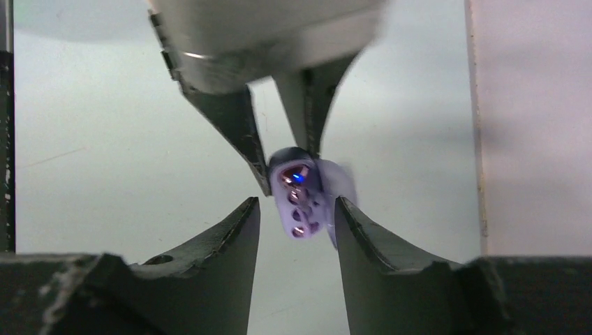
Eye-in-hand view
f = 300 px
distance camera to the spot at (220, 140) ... 429 mm.
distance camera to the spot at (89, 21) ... 388 mm.
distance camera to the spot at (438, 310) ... 48 mm.
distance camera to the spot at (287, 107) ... 170 mm.
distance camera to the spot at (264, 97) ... 451 mm.
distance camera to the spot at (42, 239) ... 362 mm.
